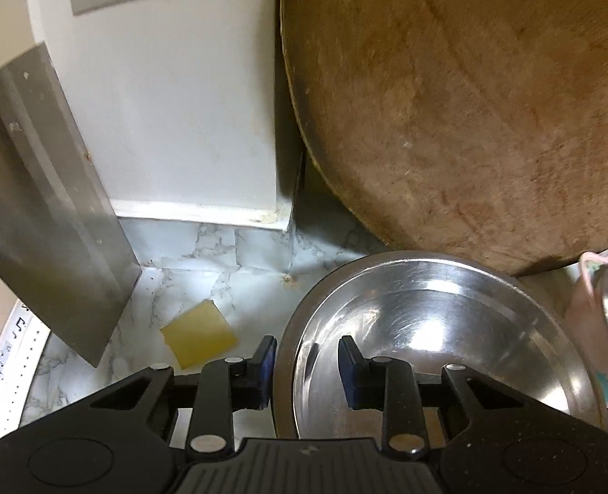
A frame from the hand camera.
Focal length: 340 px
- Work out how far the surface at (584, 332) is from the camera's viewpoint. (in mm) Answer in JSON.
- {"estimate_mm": 181}
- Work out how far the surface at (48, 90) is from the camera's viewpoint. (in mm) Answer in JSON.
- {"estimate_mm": 129}
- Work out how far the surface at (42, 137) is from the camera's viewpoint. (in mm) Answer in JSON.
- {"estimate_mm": 136}
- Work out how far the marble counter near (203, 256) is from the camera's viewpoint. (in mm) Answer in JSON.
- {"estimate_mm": 252}
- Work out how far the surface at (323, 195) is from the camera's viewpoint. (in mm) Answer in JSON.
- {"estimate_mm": 323}
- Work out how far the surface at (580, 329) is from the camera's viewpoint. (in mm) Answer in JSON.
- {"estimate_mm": 187}
